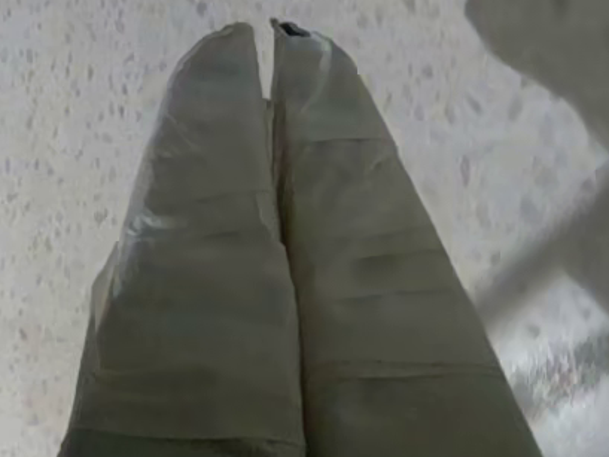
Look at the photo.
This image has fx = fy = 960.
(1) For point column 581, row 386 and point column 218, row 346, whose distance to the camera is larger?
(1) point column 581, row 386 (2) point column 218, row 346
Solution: 1
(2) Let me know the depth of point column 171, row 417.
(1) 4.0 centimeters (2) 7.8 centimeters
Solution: 2
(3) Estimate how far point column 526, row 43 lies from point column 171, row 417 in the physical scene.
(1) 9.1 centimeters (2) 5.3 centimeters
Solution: 1
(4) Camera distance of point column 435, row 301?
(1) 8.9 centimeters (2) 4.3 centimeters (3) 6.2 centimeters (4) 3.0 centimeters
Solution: 1
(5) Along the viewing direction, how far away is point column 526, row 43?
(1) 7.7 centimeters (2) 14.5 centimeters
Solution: 2
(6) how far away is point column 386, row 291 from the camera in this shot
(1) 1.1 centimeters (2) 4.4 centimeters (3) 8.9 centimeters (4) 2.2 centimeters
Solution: 3
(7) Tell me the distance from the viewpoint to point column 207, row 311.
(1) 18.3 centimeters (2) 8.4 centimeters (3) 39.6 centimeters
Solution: 2
